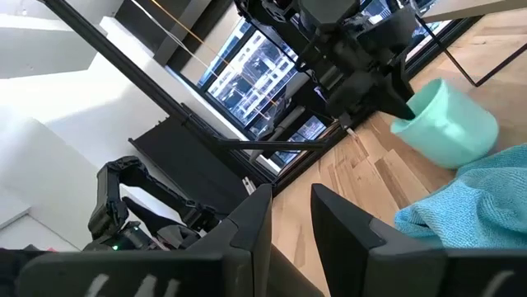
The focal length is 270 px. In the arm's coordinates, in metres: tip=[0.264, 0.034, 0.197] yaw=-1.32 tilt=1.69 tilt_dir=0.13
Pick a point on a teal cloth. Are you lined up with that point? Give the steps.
Teal cloth: at (471, 215)
Where the gripper would land if it went straight down: below the image
Error right in the image ≈ 0.071 m
Error up in the image ≈ 0.100 m
Image right, in the arm's axes = (cos(yaw), sin(yaw)) = (cos(-1.32), sin(-1.32)) = (0.248, -0.969)
Image up, in the arm's axes = (-sin(yaw), cos(yaw)) = (0.969, 0.248)
Move = error right · image right + error up · image up = 0.071 · (0.248, -0.969) + 0.100 · (0.969, 0.248) = (0.115, -0.044) m
New position = tip + move = (0.264, 0.034) + (0.115, -0.044) = (0.379, -0.010) m
Length of the move = √(0.115² + (-0.044)²) = 0.123 m
Lined up (within 0.02 m)? 0.123 ≥ 0.02, so no
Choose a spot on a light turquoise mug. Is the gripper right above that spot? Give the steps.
Light turquoise mug: at (450, 132)
Where the gripper would land if it went straight down: below the image
Error right in the image ≈ 0.143 m
Error up in the image ≈ 0.203 m
Image right, in the arm's axes = (cos(yaw), sin(yaw)) = (cos(-1.32), sin(-1.32)) = (0.248, -0.969)
Image up, in the arm's axes = (-sin(yaw), cos(yaw)) = (0.969, 0.248)
Move = error right · image right + error up · image up = 0.143 · (0.248, -0.969) + 0.203 · (0.969, 0.248) = (0.232, -0.088) m
New position = tip + move = (0.264, 0.034) + (0.232, -0.088) = (0.496, -0.054) m
Length of the move = √(0.232² + (-0.088)²) = 0.248 m
Lined up (within 0.02 m)? 0.248 ≥ 0.02, so no
